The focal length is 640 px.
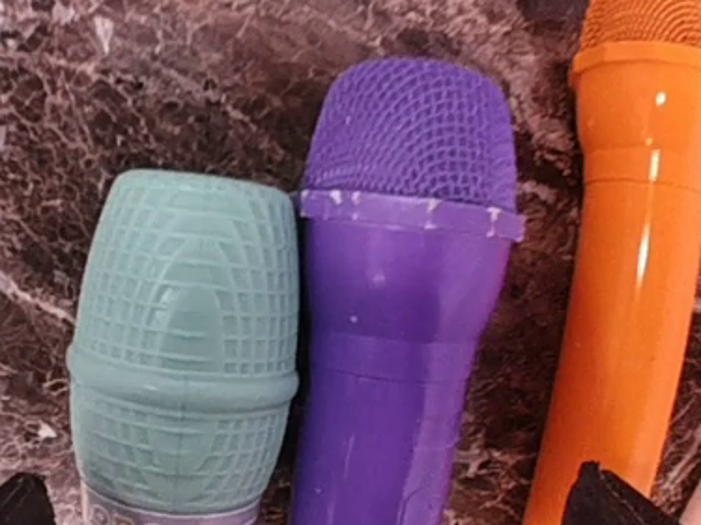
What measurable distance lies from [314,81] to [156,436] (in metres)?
0.094

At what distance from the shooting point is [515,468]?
6.88 inches

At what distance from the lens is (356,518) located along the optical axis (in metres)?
0.124

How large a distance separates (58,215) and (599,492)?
12.3 centimetres

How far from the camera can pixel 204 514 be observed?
0.107 meters

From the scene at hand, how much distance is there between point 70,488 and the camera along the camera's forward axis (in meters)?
0.136

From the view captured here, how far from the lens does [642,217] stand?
14.7cm

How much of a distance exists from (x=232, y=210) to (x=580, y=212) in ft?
0.374

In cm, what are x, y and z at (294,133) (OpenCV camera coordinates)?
(-1.4, -3.1, 15.3)

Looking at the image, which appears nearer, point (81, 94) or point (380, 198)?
point (380, 198)

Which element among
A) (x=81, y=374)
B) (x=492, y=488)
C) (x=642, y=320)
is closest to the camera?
(x=81, y=374)

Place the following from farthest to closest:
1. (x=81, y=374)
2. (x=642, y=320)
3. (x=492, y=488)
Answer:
(x=492, y=488) → (x=642, y=320) → (x=81, y=374)

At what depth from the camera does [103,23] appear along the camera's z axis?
5.41 inches

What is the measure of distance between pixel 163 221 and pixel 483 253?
5.8 cm

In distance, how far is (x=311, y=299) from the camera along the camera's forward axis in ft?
0.405

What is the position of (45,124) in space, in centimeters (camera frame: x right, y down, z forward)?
(-7.0, -3.1, 13.4)

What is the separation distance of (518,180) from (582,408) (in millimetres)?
64

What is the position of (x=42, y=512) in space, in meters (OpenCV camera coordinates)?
(-0.050, 0.043, 0.092)

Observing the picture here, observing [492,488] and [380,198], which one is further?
[492,488]

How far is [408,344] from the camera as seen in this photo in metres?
0.120

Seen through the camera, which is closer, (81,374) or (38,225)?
(81,374)

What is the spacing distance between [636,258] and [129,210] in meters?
0.117

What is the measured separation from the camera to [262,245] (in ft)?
0.366
